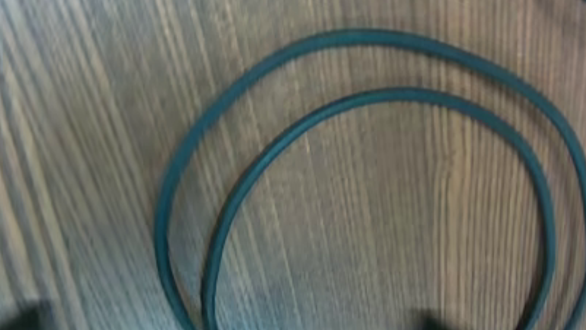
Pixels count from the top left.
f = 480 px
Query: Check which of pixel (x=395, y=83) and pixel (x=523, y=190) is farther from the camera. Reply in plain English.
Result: For pixel (x=395, y=83) versus pixel (x=523, y=190), the deeper object is pixel (x=523, y=190).
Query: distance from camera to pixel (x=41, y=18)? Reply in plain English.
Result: Seen from the camera, pixel (x=41, y=18) lies at a depth of 111 mm.
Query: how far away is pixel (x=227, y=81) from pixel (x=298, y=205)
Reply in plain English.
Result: The real-world distance between pixel (x=298, y=205) and pixel (x=227, y=81) is approximately 47 mm.
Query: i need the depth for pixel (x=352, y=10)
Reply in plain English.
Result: The depth of pixel (x=352, y=10) is 140 mm.
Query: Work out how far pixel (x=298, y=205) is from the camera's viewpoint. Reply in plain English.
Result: Seen from the camera, pixel (x=298, y=205) lies at a depth of 154 mm.
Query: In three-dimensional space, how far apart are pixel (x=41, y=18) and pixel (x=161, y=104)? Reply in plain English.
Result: The 3D distance between pixel (x=41, y=18) and pixel (x=161, y=104) comes to 37 mm.
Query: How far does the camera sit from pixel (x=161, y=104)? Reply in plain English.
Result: The range from the camera to pixel (x=161, y=104) is 128 mm.
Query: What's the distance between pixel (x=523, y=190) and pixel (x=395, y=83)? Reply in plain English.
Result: The vector from pixel (x=523, y=190) to pixel (x=395, y=83) has a length of 73 mm.
